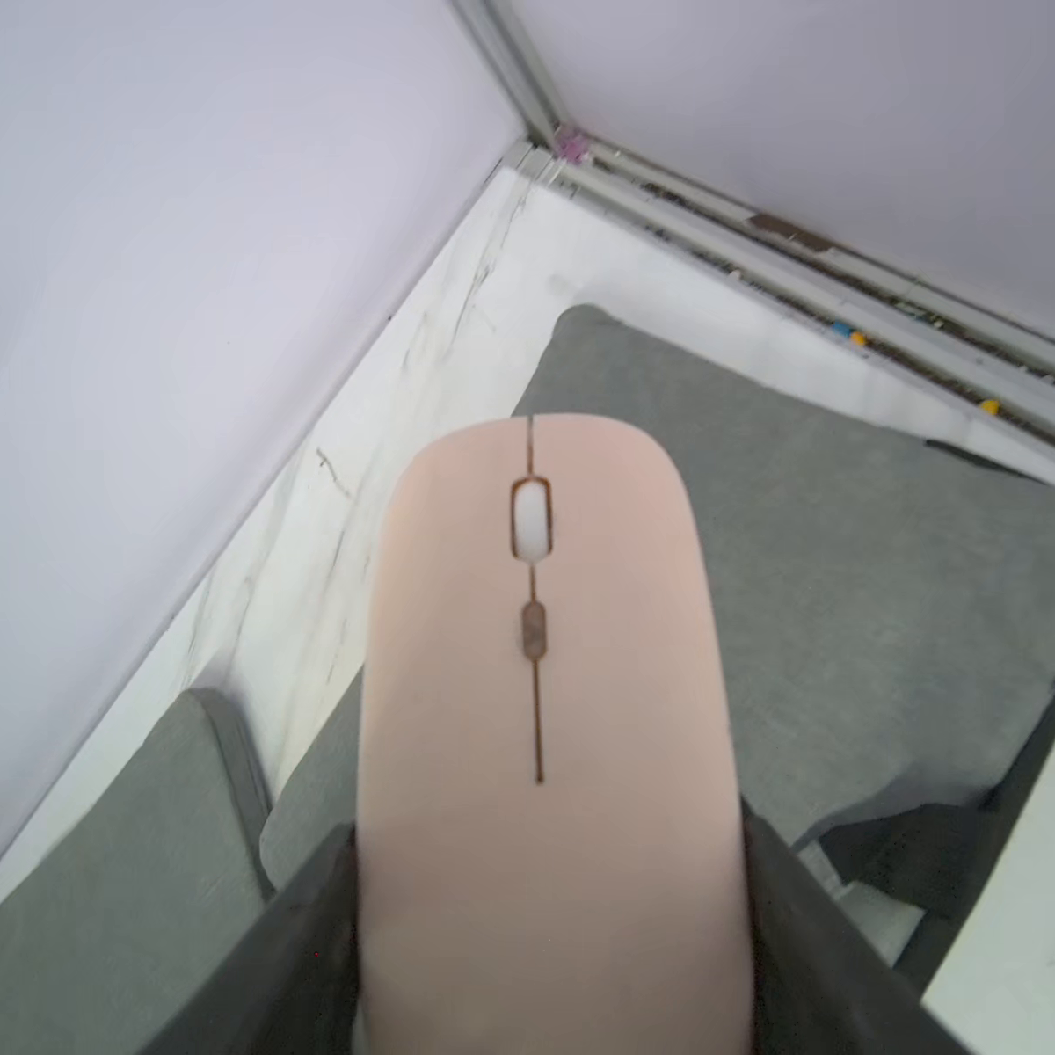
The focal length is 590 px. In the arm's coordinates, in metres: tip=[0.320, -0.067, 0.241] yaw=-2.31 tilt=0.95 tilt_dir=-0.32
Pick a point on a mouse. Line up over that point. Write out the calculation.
Mouse: pixel (545, 731)
Going straight down, the gripper lands at: (547, 859)
Error right in the image ≈ 0.009 m
Error up in the image ≈ 0.017 m
Image right, in the arm's axes = (cos(yaw), sin(yaw)) = (cos(-2.31), sin(-2.31)) = (-0.674, -0.739)
Image up, in the arm's axes = (-sin(yaw), cos(yaw)) = (0.739, -0.674)
Move = error right * image right + error up * image up = 0.009 * (-0.674, -0.739) + 0.017 * (0.739, -0.674) = (0.006, -0.018) m
Goal = tip + move = (0.320, -0.067) + (0.006, -0.018) = (0.326, -0.085) m
Length of the move = sqrt(0.006^2 + (-0.018)^2) = 0.019 m
Already lined up (within 0.02 m)? 0.019 < 0.02, so yes
